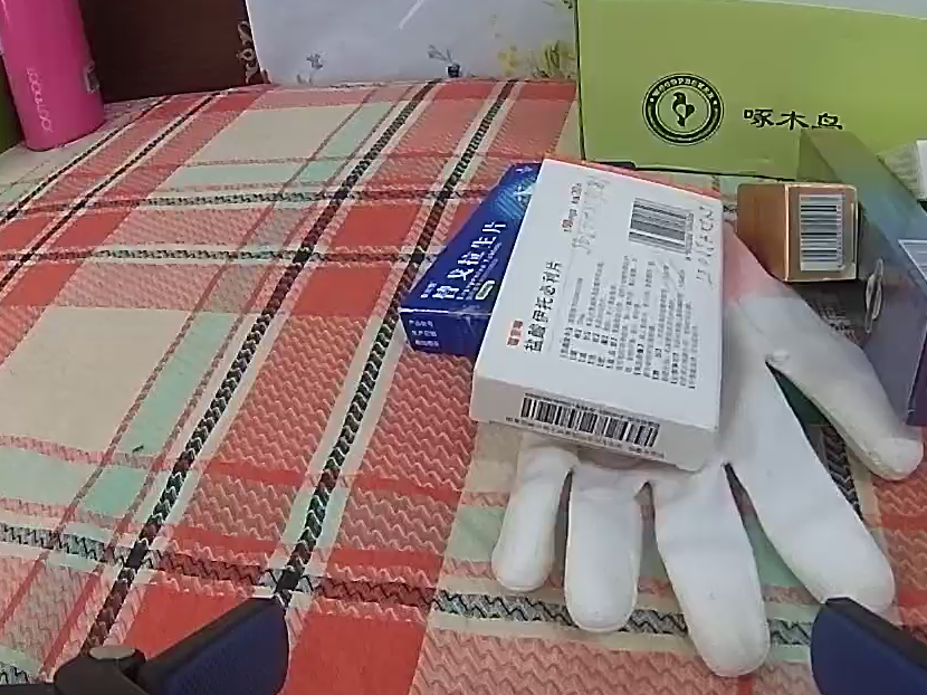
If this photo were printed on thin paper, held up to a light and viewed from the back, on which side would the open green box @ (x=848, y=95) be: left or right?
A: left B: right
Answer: A
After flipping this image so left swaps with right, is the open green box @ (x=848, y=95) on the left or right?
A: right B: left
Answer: B
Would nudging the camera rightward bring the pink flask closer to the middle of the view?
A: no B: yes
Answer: A
